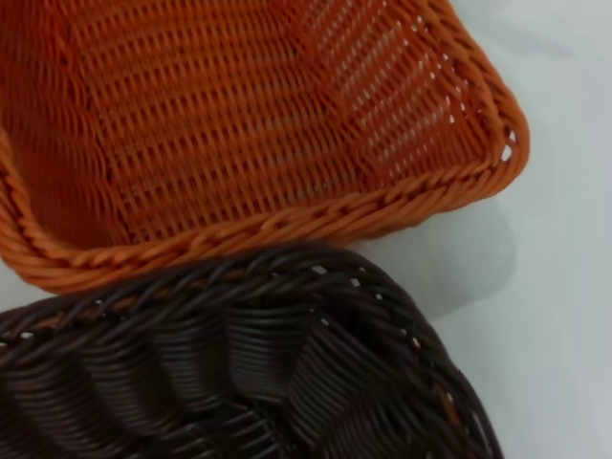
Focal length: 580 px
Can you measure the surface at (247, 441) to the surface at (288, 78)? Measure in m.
0.188m

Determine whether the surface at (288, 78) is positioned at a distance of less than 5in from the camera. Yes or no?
no

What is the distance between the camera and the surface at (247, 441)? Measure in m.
0.224m

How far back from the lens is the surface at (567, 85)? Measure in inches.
13.7in

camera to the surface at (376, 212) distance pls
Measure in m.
0.198m

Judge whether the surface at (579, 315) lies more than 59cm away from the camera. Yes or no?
no

